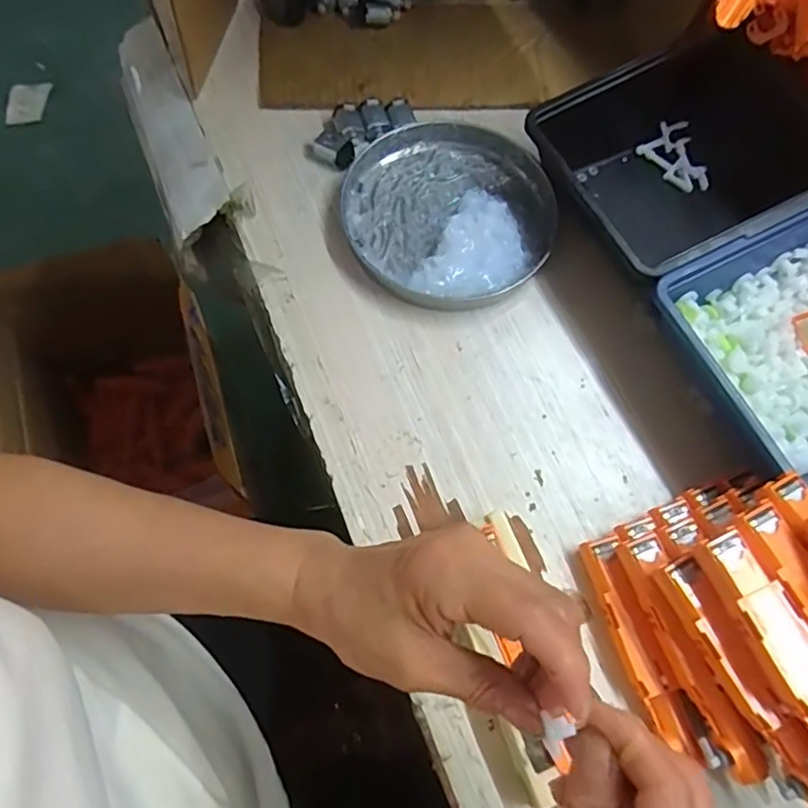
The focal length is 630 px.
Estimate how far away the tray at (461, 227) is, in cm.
43.9
